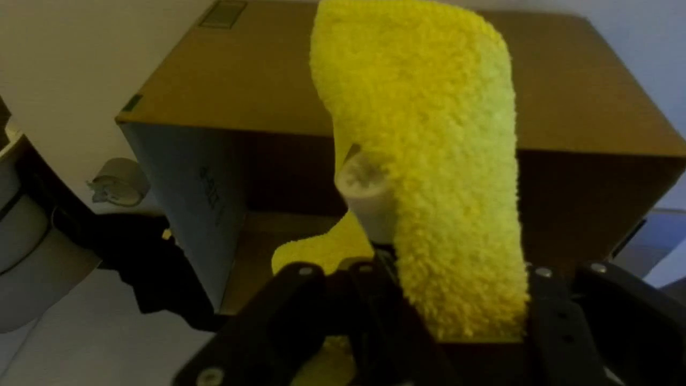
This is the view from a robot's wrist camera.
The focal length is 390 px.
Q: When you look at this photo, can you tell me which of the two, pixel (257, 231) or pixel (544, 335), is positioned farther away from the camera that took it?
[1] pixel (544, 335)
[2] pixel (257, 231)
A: [2] pixel (257, 231)
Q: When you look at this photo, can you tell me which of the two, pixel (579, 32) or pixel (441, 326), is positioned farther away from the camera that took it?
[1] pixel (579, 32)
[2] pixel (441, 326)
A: [1] pixel (579, 32)
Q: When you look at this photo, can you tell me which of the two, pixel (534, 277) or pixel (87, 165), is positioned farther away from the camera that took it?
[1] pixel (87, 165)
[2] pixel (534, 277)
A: [1] pixel (87, 165)
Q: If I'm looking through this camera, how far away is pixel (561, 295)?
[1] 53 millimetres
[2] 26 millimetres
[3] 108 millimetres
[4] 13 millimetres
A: [3] 108 millimetres
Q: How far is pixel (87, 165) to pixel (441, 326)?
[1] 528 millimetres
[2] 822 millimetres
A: [2] 822 millimetres
